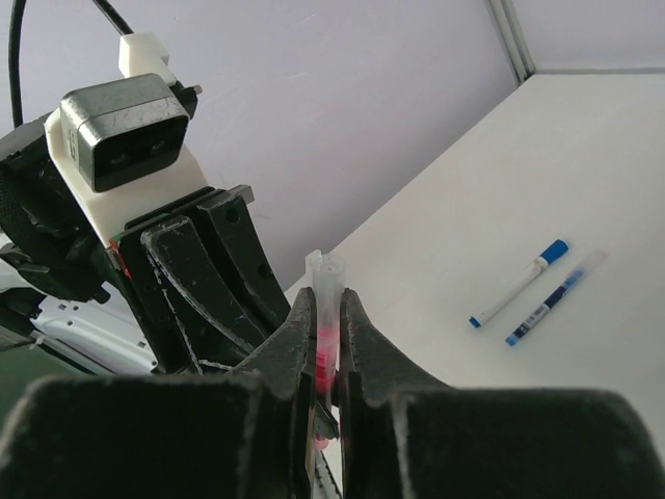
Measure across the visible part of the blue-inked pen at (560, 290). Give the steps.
Actual size ~ 14.9 cm
Endpoints: (507, 343), (601, 251)
Size in pixels = sqrt((601 - 507)**2 + (343 - 251)**2) = 132 px
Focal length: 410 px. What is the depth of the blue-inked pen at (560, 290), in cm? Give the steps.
Depth = focal length * actual size / size in pixels = 410 * 14.9 / 132 = 46.3 cm
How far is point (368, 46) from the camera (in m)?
0.721
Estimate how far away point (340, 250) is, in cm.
75.7
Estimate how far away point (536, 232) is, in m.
0.519
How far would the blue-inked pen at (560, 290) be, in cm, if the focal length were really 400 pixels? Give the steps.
Depth = focal length * actual size / size in pixels = 400 * 14.9 / 132 = 45.2 cm
